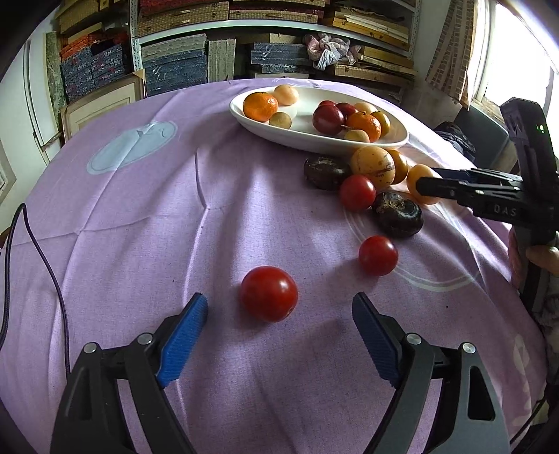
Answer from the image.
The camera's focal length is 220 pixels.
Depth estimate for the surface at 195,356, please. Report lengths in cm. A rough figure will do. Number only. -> 10
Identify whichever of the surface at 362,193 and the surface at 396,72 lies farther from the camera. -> surface at 396,72
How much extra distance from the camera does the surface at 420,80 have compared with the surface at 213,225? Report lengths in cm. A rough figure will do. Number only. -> 88
